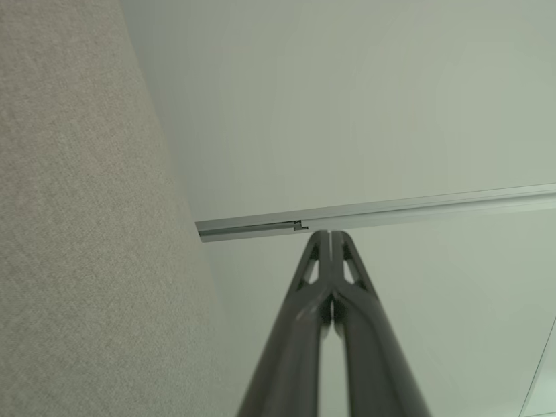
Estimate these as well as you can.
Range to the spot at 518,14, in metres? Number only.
0.499
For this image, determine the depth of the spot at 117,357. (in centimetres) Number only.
25.7
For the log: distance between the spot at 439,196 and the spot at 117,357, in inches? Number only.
25.3
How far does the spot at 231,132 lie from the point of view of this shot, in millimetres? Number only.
686
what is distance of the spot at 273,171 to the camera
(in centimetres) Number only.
72.1
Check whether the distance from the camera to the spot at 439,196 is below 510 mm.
no
